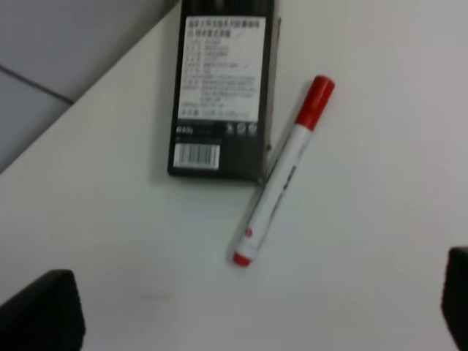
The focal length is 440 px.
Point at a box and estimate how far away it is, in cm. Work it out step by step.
Position in the image: (228, 39)
Endpoints: (176, 83), (273, 92)
Span in the image = √((273 − 176)² + (92 − 83)²) = 97 px
Actual span ≈ 6.5 cm
Distance = focal length × actual span / span in the image = 440 × 6.5 / 97 = 29.5 cm
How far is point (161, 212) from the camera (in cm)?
31.4
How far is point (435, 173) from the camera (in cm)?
28.5
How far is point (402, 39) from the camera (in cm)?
30.6
